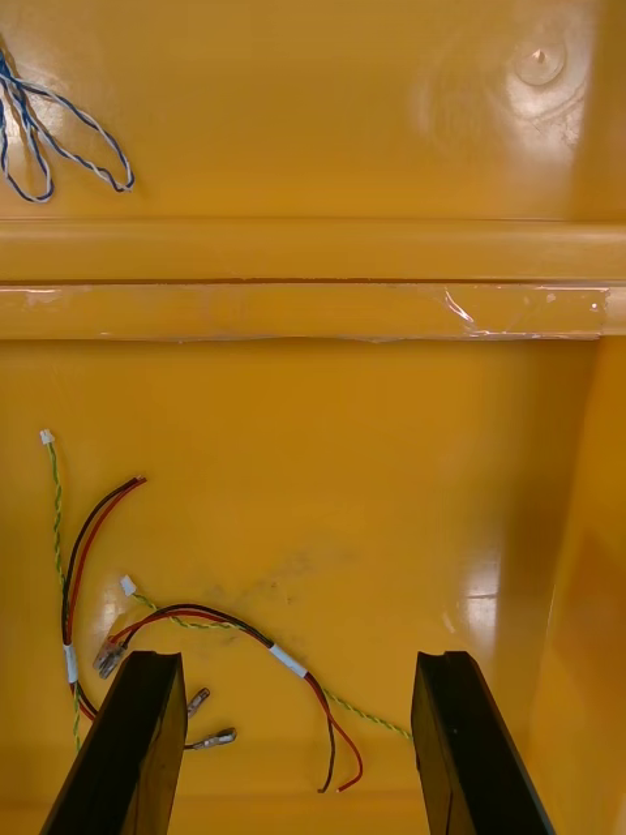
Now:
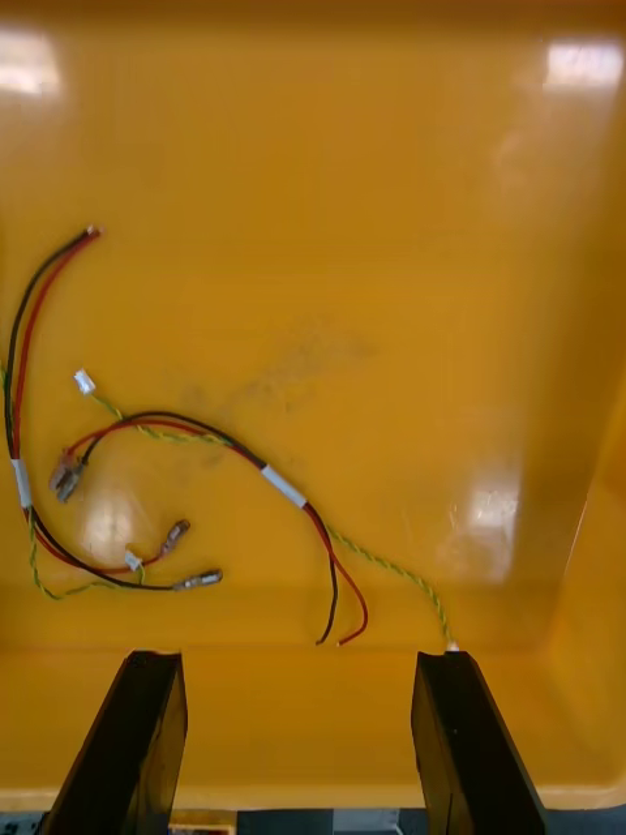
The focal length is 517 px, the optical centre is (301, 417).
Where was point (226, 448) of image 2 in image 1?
[240, 631]
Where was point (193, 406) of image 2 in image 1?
[214, 600]
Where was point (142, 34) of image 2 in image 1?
[183, 356]
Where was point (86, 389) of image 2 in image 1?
[129, 590]
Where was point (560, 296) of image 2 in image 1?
[499, 511]
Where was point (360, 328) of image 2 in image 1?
[345, 539]
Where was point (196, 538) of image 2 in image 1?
[214, 703]
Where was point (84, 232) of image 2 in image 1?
[133, 479]
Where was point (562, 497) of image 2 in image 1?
[520, 660]
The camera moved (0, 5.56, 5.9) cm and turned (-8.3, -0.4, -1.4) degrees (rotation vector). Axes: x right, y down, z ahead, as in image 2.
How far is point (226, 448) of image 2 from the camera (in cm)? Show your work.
Same point in image 1: (240, 631)
Lens distortion: small
Without the rotation = (240, 631) rotated by (8.3, 0.4, 1.4) degrees = (242, 546)
Shift in y = 546 - 448 = 98 px
Pixels from centre = 546 - 417 = 129 px
Depth = (focal length × move down - pixels from centre × move ahead) / shift = (517 × 5.56 - 129 × 5.9) / 98 = (2874.52 - 761.1) / 98 = 2113.42 / 98 = 21.6 cm
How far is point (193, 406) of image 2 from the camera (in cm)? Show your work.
Same point in image 1: (214, 600)
Lens distortion: small
Without the rotation = (214, 600) rotated by (8.3, 0.4, 1.4) degrees = (218, 517)
Shift in y = 517 - 406 = 111 px
Pixels from centre = 517 - 417 = 100 px
Depth = (focal length × move down - pixels from centre × move ahead) / shift = (517 × 5.56 - 100 × 5.9) / 111 = (2874.52 - 590) / 111 = 2284.52 / 111 = 20.6 cm
